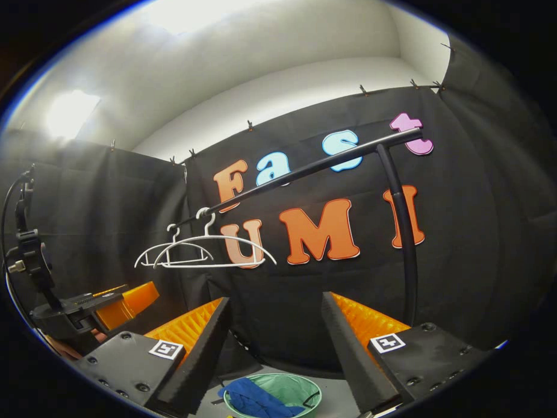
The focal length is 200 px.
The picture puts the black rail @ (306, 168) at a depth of 13 inches.
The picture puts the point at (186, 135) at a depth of 80 inches.
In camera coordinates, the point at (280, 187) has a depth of 43 inches.
